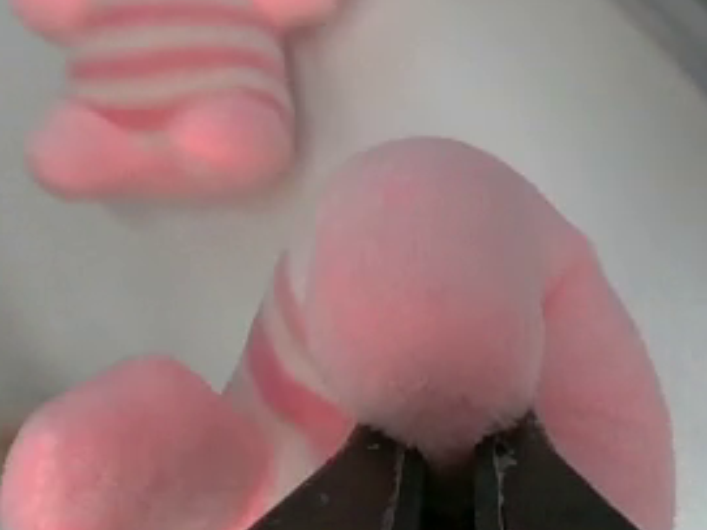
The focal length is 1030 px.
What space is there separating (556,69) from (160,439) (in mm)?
272

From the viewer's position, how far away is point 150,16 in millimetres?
359

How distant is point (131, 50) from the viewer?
35.9 centimetres

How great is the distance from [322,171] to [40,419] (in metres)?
0.27

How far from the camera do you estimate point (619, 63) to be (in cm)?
35.9

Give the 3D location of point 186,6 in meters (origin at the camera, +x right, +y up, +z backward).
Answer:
(-0.057, 0.089, -0.360)

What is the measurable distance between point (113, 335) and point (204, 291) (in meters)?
0.04

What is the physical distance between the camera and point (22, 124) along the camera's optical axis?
460mm

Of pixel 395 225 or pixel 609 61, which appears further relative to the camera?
pixel 609 61

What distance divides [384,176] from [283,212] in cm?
27.8

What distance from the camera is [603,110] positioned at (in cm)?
35.9

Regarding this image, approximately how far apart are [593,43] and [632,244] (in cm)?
7.6

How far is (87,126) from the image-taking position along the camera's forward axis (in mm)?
367

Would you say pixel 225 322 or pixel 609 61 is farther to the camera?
pixel 225 322

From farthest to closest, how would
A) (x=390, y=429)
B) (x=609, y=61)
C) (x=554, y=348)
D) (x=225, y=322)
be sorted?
1. (x=225, y=322)
2. (x=609, y=61)
3. (x=554, y=348)
4. (x=390, y=429)

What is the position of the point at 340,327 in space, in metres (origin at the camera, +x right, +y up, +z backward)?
(-0.001, -0.007, -0.117)

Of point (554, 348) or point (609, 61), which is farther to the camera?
point (609, 61)

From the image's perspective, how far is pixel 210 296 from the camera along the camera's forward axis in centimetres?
41.3

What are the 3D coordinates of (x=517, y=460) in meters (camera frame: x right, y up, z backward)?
(0.017, -0.020, -0.103)

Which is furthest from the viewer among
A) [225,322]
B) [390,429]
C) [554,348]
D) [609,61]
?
[225,322]

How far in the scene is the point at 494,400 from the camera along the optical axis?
0.11 m

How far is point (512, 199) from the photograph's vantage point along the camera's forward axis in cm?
13.1

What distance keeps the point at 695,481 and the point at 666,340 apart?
48 millimetres
